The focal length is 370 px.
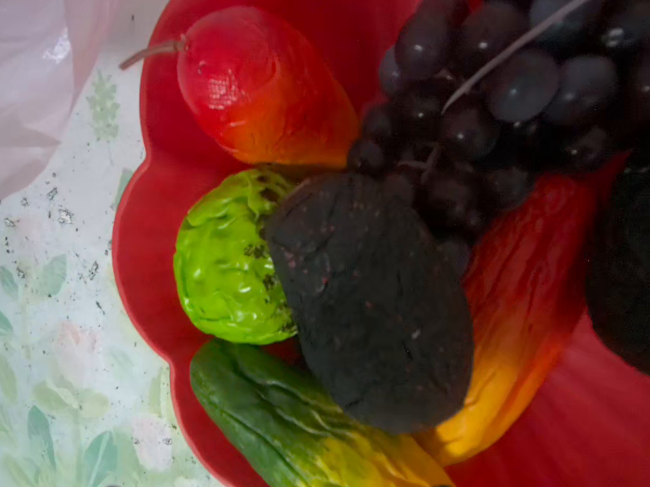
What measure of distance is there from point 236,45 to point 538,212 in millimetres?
117

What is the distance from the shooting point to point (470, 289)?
0.490 ft

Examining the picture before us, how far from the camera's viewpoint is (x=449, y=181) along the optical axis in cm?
13.9

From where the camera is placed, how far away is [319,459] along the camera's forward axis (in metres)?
0.127

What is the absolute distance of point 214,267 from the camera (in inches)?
5.32

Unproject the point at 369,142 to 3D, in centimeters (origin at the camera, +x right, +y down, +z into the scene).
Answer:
(1.6, -3.5, 15.1)

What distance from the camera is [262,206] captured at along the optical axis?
14.0cm

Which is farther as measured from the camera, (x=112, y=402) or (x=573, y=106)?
(x=112, y=402)

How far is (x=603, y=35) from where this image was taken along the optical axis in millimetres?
127

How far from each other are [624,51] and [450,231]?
0.210 feet

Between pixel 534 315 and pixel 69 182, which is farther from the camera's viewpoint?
pixel 69 182

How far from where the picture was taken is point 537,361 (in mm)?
143

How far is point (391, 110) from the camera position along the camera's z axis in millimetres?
157

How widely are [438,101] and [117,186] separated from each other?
179mm

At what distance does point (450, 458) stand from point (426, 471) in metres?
0.014

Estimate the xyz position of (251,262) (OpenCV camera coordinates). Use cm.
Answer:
(-2.7, 0.7, 13.1)

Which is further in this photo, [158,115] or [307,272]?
[158,115]

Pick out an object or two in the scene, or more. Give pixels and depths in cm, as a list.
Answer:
- red-to-yellow fruit (520, 312): 14.0 cm
- red flower-shaped plate (618, 461): 14.9 cm
- green-orange mango (307, 449): 12.9 cm
